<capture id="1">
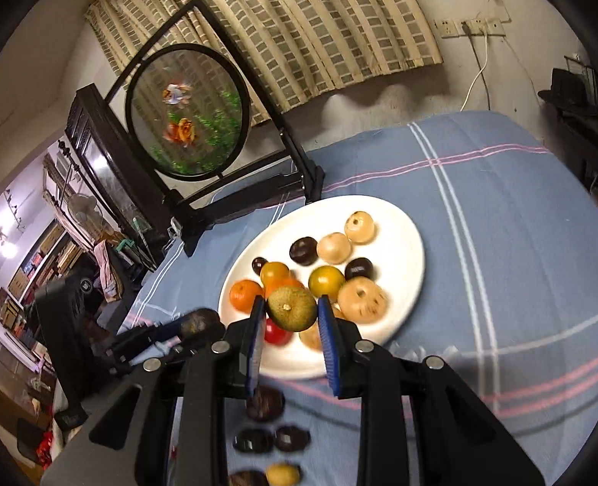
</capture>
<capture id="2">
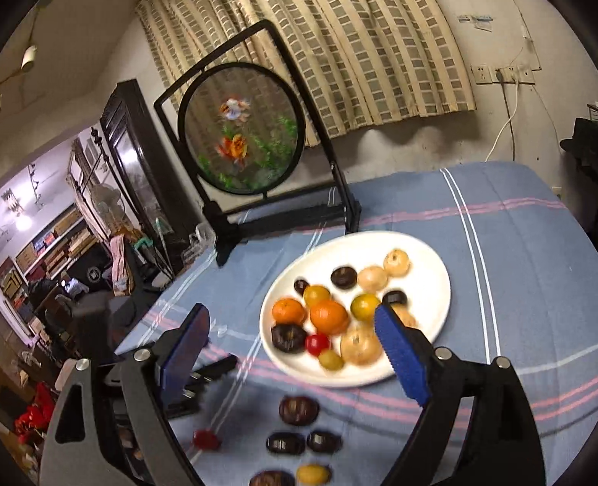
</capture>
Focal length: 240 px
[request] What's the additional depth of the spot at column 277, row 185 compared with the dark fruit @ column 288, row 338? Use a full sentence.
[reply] How much farther the spot at column 277, row 185 is than the dark fruit @ column 288, row 338 from the camera: 215 mm.
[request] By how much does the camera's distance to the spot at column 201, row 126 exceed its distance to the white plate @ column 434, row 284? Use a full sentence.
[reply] The camera's distance to the spot at column 201, row 126 is greater than its distance to the white plate @ column 434, row 284 by 188 mm.
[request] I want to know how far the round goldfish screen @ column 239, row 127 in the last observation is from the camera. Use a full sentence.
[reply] The distance from the camera to the round goldfish screen @ column 239, row 127 in the last observation is 424 mm.
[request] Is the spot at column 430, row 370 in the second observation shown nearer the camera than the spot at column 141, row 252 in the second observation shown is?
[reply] Yes
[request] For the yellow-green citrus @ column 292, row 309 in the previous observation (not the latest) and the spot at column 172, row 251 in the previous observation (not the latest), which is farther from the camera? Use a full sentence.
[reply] Of the yellow-green citrus @ column 292, row 309 in the previous observation (not the latest) and the spot at column 172, row 251 in the previous observation (not the latest), the one sitting further away is the spot at column 172, row 251 in the previous observation (not the latest).
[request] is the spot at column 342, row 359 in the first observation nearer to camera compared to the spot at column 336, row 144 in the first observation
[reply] Yes
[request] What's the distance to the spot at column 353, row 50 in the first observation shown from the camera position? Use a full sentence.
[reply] The spot at column 353, row 50 in the first observation shown lies at roughly 623 mm from the camera.
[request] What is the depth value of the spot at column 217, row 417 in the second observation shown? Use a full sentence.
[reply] The spot at column 217, row 417 in the second observation shown appears at a camera distance of 229 mm.
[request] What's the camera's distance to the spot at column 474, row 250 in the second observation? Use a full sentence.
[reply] The spot at column 474, row 250 in the second observation is at a depth of 267 mm.
